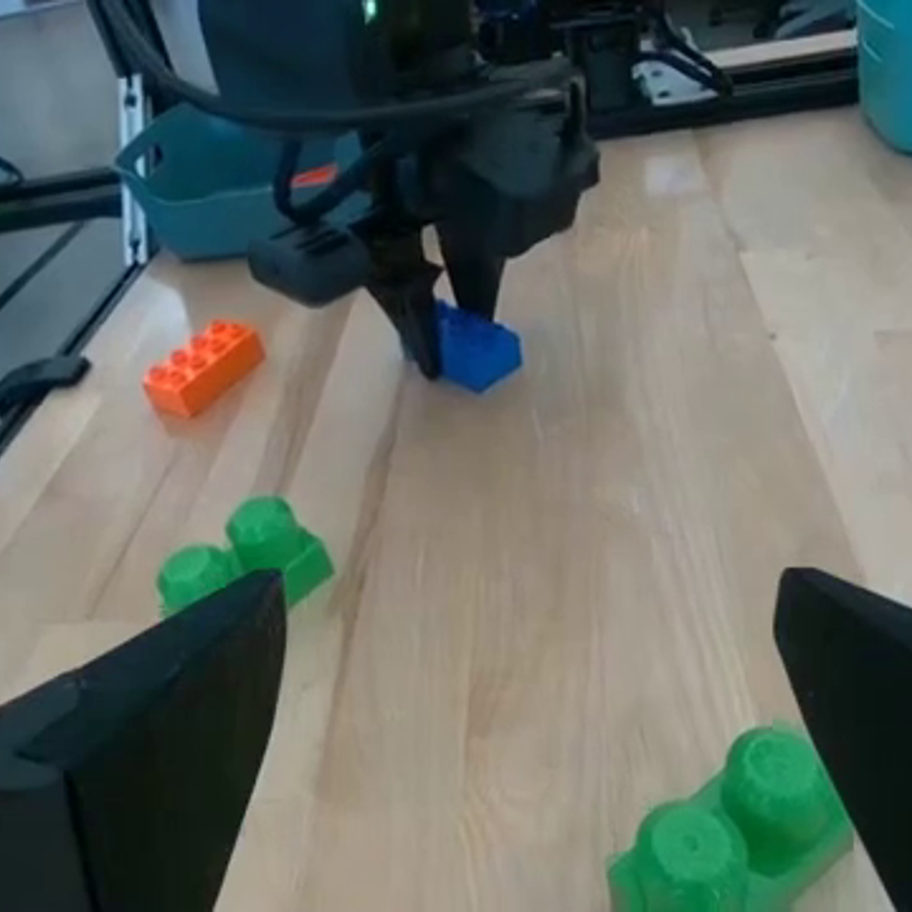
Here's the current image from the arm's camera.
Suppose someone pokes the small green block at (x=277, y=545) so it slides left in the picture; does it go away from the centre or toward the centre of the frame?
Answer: away from the centre
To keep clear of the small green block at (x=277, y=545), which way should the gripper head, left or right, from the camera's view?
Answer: right
